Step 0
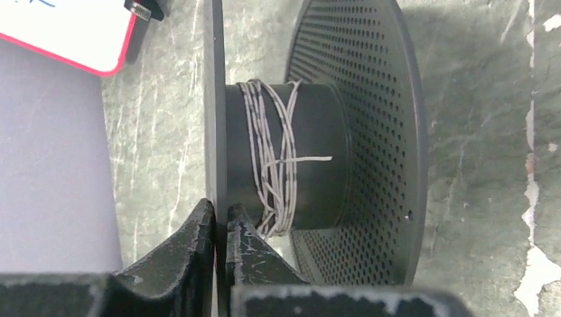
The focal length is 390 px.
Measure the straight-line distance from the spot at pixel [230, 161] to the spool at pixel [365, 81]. The distance is about 0.067 meters.
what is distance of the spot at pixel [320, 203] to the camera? 0.181 meters from the camera.
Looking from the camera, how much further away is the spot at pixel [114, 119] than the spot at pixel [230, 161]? That's about 0.351 meters.
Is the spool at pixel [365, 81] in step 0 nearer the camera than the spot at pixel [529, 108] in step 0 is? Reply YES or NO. YES
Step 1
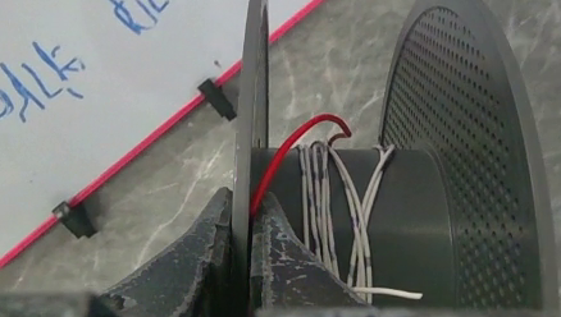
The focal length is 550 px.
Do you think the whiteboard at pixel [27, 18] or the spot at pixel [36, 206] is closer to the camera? Pretty sure it's the whiteboard at pixel [27, 18].
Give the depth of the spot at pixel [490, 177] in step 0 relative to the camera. The camera is 0.227 meters from the spot at pixel [490, 177] in step 0.
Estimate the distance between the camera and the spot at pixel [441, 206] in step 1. It's roughly 0.160 meters from the lens.
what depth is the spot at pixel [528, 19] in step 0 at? Roughly 0.207 meters from the viewpoint.
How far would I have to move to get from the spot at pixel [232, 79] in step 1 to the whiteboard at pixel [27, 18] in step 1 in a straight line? My estimate is 0.171 meters.
